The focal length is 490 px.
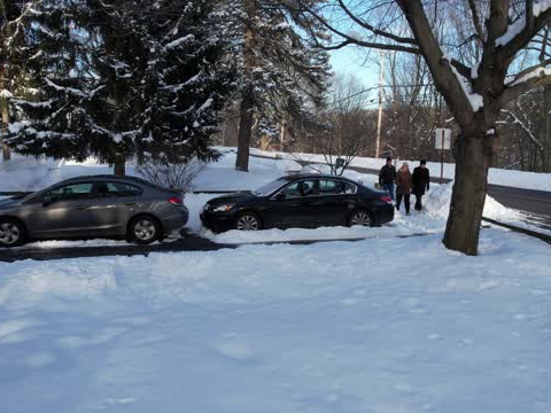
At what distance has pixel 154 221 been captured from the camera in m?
11.0

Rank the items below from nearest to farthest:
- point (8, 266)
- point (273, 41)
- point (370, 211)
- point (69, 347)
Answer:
1. point (69, 347)
2. point (8, 266)
3. point (370, 211)
4. point (273, 41)

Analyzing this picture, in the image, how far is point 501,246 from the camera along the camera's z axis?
9.15m

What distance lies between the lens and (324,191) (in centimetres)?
1207

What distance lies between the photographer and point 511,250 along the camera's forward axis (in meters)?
8.64

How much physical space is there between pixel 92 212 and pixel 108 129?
9.25 metres

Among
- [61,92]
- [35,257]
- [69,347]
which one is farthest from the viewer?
[61,92]

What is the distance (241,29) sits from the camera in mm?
21708

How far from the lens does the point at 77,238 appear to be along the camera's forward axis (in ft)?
35.9

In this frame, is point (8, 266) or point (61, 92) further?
point (61, 92)

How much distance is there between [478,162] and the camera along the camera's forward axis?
26.6ft

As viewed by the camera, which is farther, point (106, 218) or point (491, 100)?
point (106, 218)

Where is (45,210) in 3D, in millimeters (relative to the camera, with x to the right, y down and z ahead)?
(-4781, 84, 10529)

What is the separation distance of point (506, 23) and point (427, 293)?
194 inches

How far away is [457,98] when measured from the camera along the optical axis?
806cm

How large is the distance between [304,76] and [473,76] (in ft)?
55.5

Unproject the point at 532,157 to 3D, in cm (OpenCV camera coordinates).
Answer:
(2288, -435, 4299)

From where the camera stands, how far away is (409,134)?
4754 cm

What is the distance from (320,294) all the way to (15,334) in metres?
3.56

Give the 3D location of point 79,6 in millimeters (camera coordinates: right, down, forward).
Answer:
(-7092, -7275, 18308)

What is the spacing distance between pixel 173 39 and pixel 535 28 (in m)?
14.2

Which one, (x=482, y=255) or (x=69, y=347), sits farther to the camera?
(x=482, y=255)

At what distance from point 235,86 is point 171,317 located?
15323 millimetres
